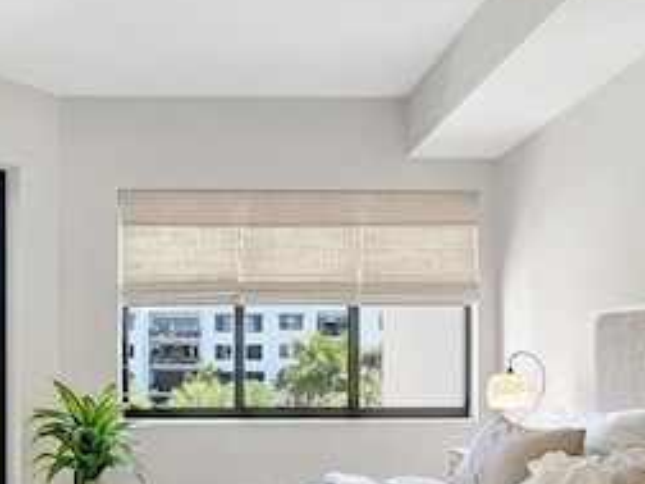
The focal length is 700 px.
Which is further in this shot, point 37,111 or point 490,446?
point 37,111

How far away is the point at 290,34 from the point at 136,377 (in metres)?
2.11

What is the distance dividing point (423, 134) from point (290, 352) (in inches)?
57.5

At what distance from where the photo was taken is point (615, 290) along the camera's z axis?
3.15m

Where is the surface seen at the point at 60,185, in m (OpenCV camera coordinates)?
(-1.56, -0.33, 4.02)

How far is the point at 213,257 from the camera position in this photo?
415 cm

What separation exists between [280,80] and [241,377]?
173cm

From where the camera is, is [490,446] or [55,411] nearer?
[490,446]

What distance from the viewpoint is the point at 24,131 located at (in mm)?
3860

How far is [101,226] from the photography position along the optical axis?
403 cm

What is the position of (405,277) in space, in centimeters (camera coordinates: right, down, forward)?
(47, 24, 434)

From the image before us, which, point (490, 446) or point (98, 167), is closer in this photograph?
point (490, 446)

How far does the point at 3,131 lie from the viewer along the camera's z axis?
375 cm

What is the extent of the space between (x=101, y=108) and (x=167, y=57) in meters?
0.73

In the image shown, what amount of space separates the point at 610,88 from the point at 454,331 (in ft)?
5.85

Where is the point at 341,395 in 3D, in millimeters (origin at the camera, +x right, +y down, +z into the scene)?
(97, 958, 4281)

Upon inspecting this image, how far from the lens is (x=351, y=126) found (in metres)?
4.38

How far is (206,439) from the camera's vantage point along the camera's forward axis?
3.97 metres

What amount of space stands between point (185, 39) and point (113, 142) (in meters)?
0.96

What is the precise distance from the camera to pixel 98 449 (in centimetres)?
347

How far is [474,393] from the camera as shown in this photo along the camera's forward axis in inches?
173
